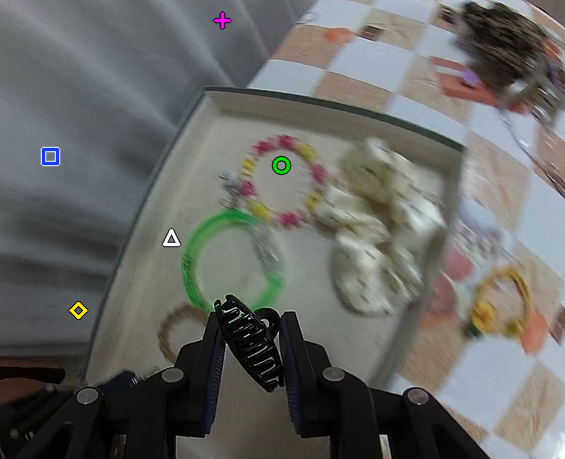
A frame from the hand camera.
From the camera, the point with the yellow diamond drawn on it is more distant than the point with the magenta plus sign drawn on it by 4 inches.
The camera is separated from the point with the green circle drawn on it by 8 inches.
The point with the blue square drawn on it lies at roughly 13 inches from the camera.
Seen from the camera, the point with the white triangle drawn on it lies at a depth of 9 inches.
